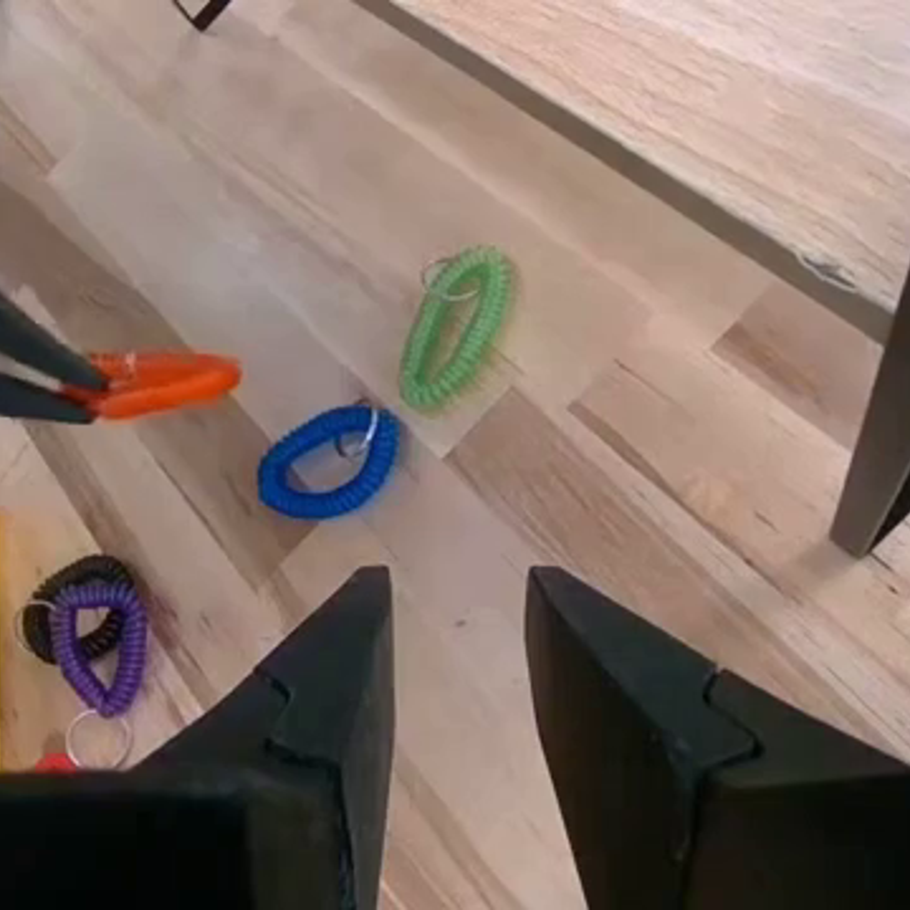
Slicing the image top to bottom at a point between the green coil seen at (476,274) and the purple coil seen at (94,595), would the purple coil seen at (94,595) be in the right or left half?
Answer: left
If the arm on the image's left takes whichever of the two is further left, which does it take, the blue coil seen at (342,420) or the purple coil seen at (94,595)?
Answer: the purple coil
If a loop walks image rows from top to bottom, which of the purple coil seen at (94,595) or the blue coil seen at (342,420) does it hit first?
Answer: the blue coil
